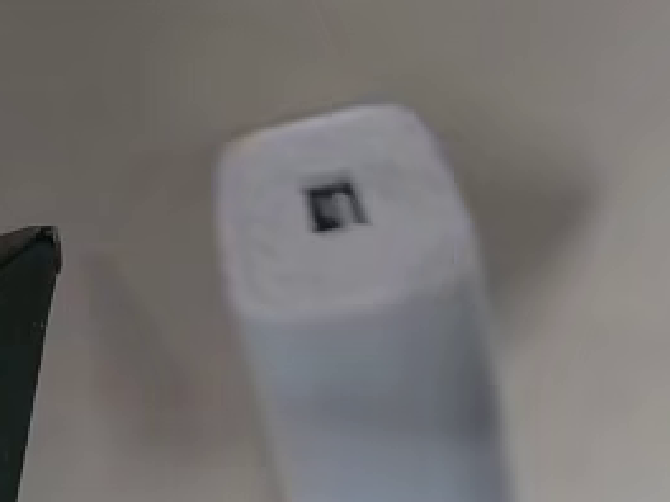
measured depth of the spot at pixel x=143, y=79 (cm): 10.3
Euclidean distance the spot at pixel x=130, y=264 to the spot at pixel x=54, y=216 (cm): 1.0
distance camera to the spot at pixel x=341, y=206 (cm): 9.8
